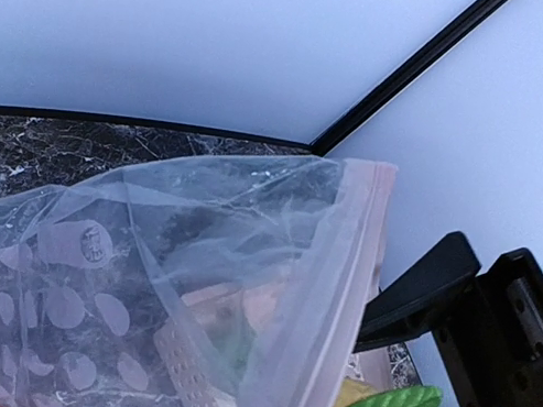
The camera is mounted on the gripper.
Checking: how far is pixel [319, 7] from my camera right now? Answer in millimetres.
Roughly 507 millimetres
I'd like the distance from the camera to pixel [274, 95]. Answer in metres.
Roughly 0.652 metres
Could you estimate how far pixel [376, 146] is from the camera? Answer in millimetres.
Roughly 788 millimetres
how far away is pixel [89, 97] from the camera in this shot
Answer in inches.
Roughly 18.6 inches
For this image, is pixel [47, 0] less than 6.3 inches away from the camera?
No
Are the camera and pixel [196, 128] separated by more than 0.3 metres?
Yes
